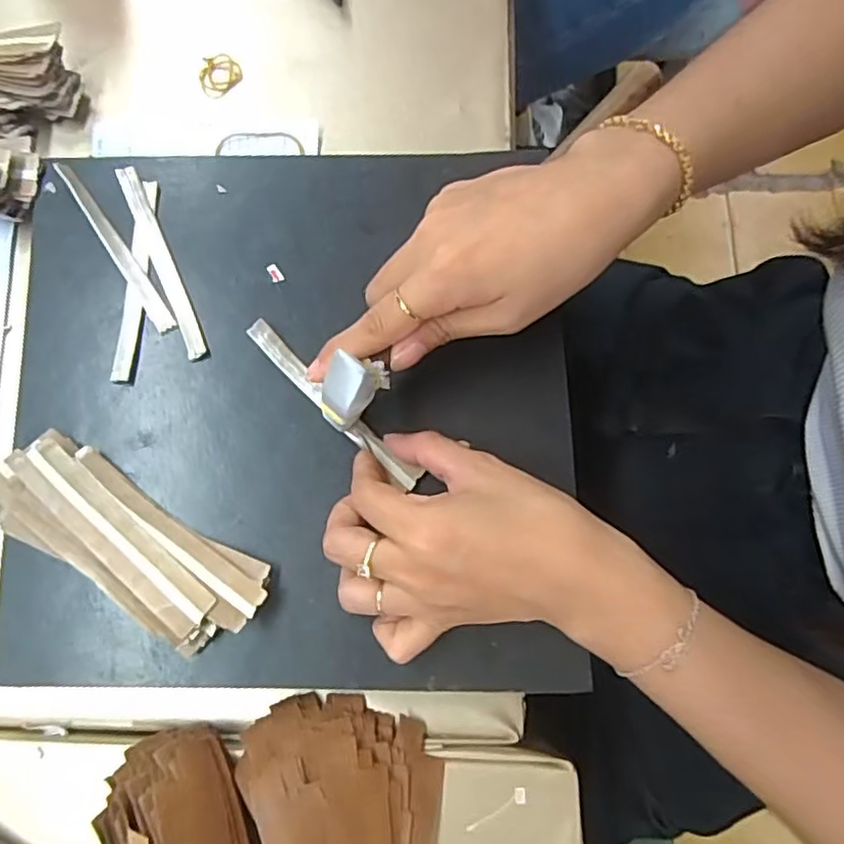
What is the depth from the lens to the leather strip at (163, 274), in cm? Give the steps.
Edges: (125, 167), (200, 359)
Physical size parallel to the image plane ≈ 11.7 cm
Apparent size = √((200 - 125)² + (359 - 167)²) = 206 px
Focal length ≈ 620 px
Depth = focal length × physical size / apparent size = 620 × 11.7 / 206 = 35.2 cm
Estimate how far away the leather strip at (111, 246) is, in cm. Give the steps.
Edges: (64, 165), (170, 331)
Physical size parallel to the image plane ≈ 11.3 cm
Apparent size = √((170 - 64)² + (331 - 165)²) = 197 px
Depth = focal length × physical size / apparent size = 620 × 11.3 / 197 = 35.6 cm
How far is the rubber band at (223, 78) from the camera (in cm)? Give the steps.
Edges: (198, 76), (243, 76)
Physical size parallel to the image plane ≈ 3.0 cm
Apparent size = 243 - 198 = 45 px
Depth = focal length × physical size / apparent size = 620 × 3.0 / 45 = 41.3 cm
